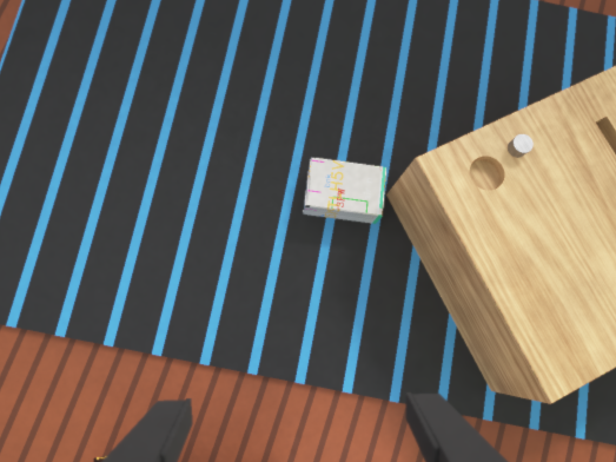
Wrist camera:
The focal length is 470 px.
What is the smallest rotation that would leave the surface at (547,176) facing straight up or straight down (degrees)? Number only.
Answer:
0
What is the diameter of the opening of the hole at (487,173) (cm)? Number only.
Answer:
2
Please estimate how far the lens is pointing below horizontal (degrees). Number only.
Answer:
76
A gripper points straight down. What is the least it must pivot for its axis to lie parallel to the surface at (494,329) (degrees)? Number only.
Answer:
0
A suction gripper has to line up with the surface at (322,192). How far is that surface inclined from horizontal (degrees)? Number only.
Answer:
0
